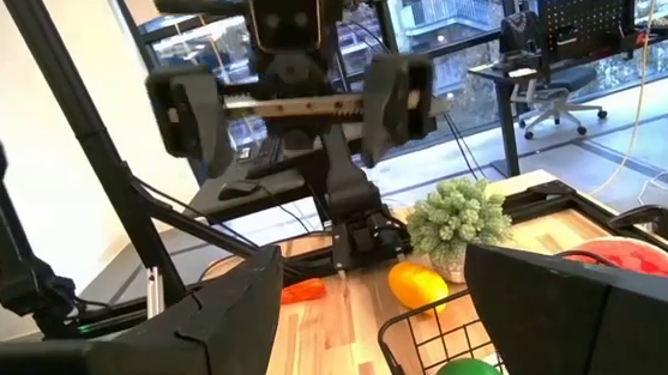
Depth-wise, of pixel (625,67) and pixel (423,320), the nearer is pixel (423,320).
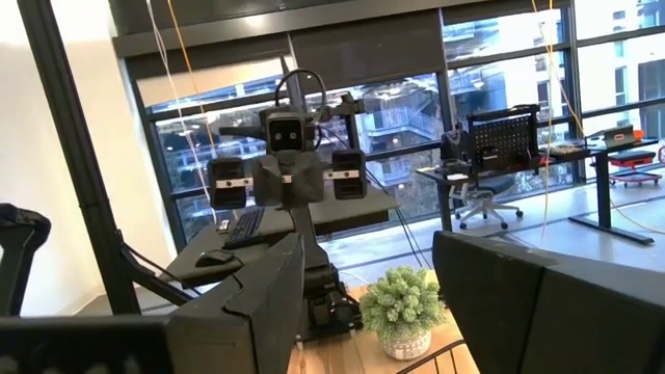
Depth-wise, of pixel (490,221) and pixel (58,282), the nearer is pixel (58,282).
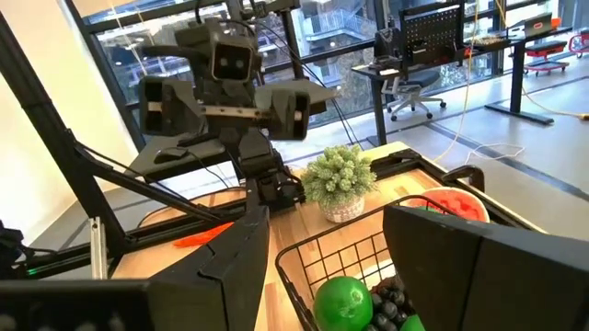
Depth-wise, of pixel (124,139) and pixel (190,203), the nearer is pixel (190,203).
